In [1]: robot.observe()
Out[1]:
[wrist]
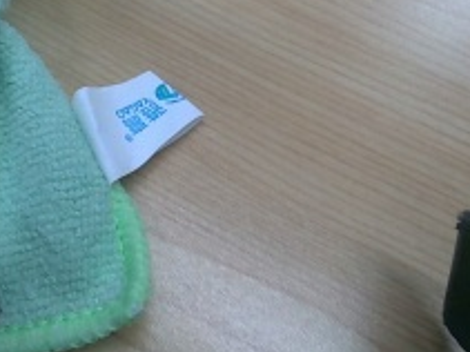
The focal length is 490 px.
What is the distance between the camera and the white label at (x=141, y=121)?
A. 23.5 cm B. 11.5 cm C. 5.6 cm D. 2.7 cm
B. 11.5 cm
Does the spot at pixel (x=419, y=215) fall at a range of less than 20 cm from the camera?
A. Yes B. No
A. Yes
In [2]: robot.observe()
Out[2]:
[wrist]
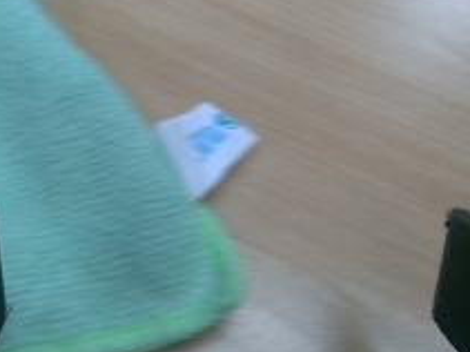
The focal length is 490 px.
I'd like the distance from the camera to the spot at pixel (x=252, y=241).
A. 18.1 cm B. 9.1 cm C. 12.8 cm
C. 12.8 cm
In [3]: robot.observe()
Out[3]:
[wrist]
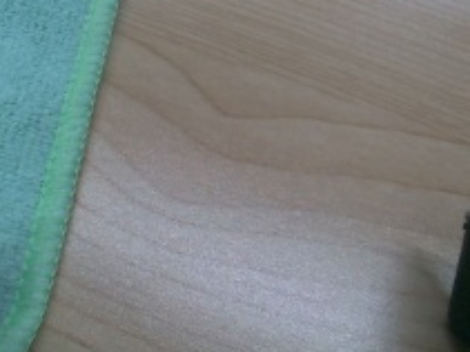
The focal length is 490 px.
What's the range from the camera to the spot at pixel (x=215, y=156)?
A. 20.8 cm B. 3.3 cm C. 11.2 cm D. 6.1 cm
C. 11.2 cm
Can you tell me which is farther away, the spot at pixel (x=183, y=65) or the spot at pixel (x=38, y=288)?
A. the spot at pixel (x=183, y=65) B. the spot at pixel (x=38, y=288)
A. the spot at pixel (x=183, y=65)
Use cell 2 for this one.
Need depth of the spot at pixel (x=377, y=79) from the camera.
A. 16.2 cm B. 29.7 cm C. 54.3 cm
A. 16.2 cm
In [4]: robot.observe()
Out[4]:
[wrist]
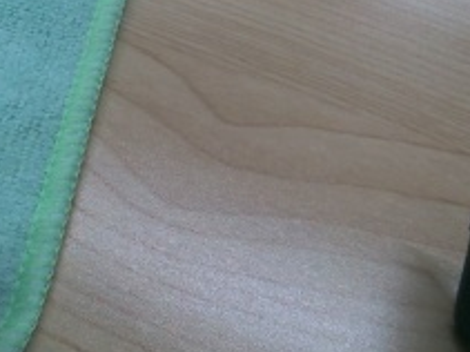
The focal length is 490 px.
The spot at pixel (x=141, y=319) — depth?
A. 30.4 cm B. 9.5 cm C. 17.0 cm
B. 9.5 cm
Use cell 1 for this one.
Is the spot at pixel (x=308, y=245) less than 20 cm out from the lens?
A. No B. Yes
B. Yes
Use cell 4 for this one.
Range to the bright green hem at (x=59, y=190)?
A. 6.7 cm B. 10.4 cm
B. 10.4 cm
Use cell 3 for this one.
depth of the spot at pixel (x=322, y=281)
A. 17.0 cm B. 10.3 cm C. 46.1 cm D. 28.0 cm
B. 10.3 cm
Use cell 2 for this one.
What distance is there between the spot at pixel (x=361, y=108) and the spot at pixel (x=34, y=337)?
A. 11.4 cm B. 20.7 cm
A. 11.4 cm
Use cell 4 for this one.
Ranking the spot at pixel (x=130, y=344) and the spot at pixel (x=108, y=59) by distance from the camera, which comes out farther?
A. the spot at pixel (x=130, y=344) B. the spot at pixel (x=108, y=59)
B. the spot at pixel (x=108, y=59)
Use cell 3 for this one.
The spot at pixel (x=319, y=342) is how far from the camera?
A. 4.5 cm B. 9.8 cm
B. 9.8 cm
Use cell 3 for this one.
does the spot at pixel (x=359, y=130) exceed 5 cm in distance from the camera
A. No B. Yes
B. Yes
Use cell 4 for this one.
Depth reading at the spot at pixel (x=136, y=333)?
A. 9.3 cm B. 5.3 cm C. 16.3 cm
A. 9.3 cm
